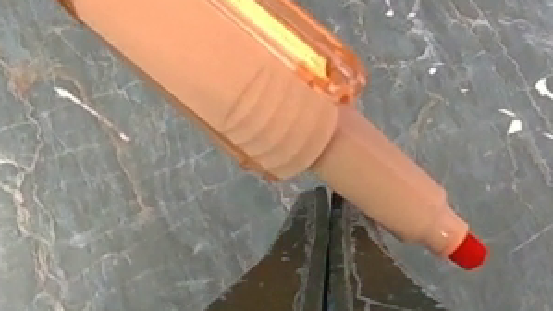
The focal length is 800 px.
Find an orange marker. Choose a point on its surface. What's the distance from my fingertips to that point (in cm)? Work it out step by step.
Where the fingertips would meet: pixel (329, 205), depth ≈ 15.0 cm
Orange marker: pixel (219, 39), depth ≈ 11.9 cm
Ahead = object depth - fingertip depth = 11.9 - 15.0 = -3.1 cm
Right of the fingertips ≈ -1.6 cm
Down from the fingertips ≈ -2.8 cm
Distance = sqrt(ahead^2 + right^2 + down^2) = sqrt((-3.1)^2 + (-1.6)^2 + (-2.8)^2) = 4.5 cm
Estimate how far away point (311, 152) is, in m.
0.12
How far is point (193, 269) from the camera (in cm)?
28.6
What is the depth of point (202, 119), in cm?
12.6
